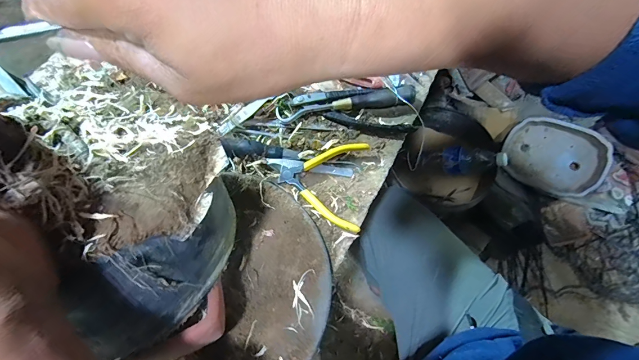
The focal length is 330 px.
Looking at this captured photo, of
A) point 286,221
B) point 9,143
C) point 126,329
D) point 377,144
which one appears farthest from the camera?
point 377,144

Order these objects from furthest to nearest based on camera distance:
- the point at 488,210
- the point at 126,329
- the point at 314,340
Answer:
the point at 488,210 → the point at 314,340 → the point at 126,329

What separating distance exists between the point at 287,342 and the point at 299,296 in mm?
44

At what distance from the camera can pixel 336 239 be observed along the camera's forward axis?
0.382m

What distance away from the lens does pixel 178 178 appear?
0.757 feet

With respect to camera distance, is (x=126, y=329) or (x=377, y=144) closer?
(x=126, y=329)

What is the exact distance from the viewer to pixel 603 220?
3.063 ft

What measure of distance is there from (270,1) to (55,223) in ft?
0.577

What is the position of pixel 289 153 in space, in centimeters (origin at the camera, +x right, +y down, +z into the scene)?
(-3.7, -3.2, 40.9)

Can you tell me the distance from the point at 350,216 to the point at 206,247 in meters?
0.180

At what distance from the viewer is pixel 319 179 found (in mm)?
406

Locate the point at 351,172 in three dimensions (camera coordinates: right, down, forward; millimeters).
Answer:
(39, -9, 411)

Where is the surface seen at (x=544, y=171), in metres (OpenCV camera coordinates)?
(0.612, -0.024, 0.908)

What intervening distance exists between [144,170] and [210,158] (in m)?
0.046

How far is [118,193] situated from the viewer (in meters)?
0.209

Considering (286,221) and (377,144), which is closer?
(286,221)

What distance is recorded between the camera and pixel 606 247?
99.6cm

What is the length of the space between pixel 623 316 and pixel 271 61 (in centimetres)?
129.3

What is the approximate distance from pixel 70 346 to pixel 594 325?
4.104ft

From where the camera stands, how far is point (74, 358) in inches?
6.69

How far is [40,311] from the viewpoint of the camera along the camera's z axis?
0.159 metres

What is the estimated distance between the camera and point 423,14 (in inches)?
5.16

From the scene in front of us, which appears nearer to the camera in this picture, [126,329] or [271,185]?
[126,329]
